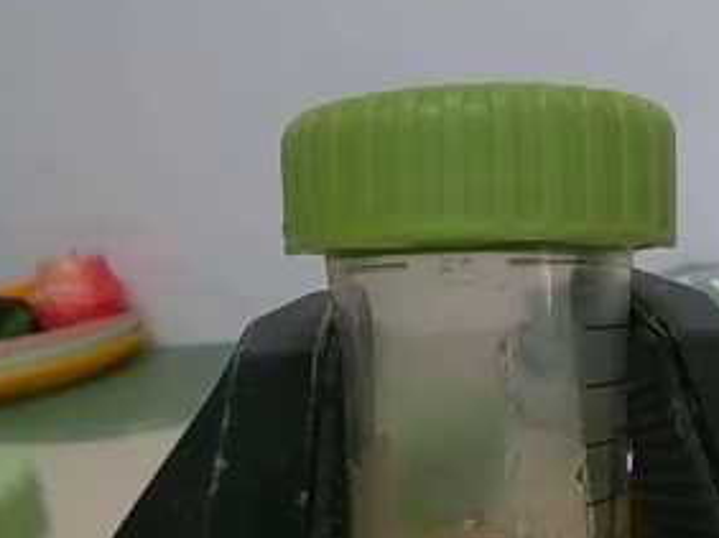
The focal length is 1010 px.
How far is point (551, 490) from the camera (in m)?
0.082
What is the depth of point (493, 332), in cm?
8.1
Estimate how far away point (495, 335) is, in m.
0.081
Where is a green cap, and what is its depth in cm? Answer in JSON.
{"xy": [447, 167], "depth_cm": 7.9}
